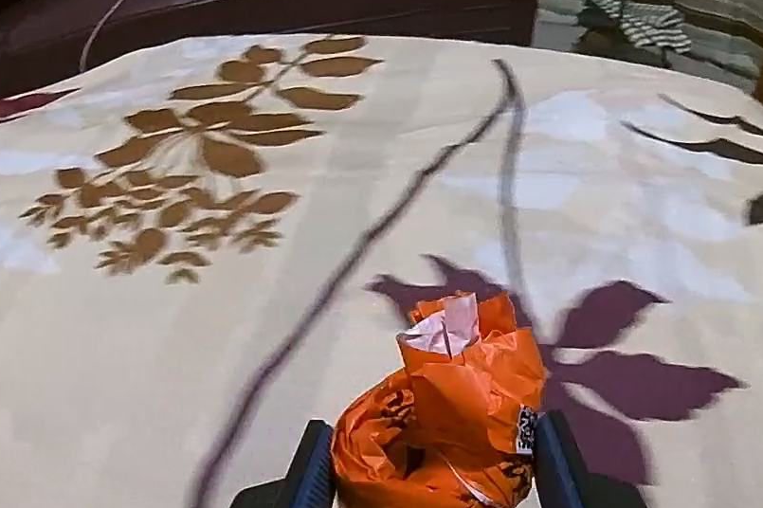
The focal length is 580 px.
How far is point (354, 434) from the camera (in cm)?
10.8
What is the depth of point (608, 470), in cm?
16.3
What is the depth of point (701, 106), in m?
0.38
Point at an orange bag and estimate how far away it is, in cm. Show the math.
Location: (433, 451)
Edges: (384, 381), (530, 481)
Size in the image = sqrt((530 - 384)^2 + (481 - 381)^2) = 177 px
Real size: about 3.5 cm
Distance = focal length * real size / size in the image = 580 * 3.5 / 177 = 11.5 cm
